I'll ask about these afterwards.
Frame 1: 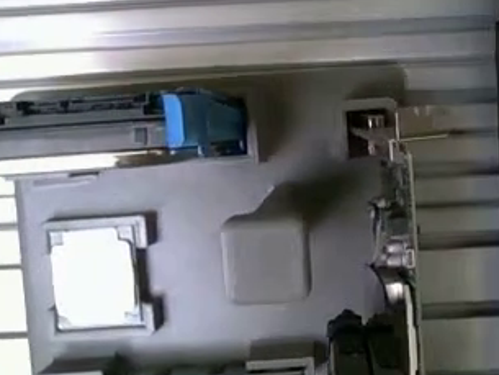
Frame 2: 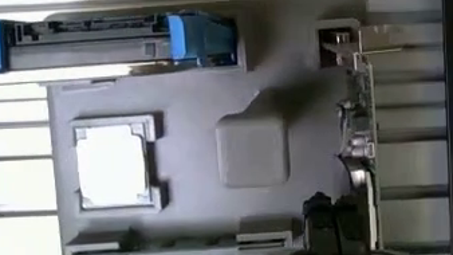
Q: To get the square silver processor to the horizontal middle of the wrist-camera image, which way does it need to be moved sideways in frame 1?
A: Right
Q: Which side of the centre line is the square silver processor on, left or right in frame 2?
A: Left
